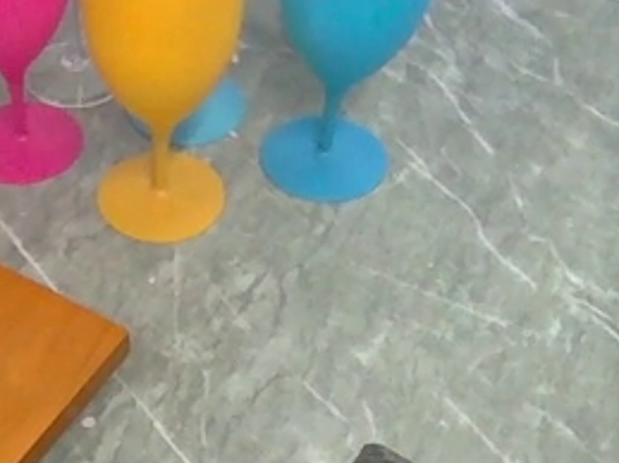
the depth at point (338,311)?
About 22.1 inches.
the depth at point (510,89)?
About 27.5 inches.
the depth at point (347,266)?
About 22.9 inches.
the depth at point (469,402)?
About 20.8 inches.
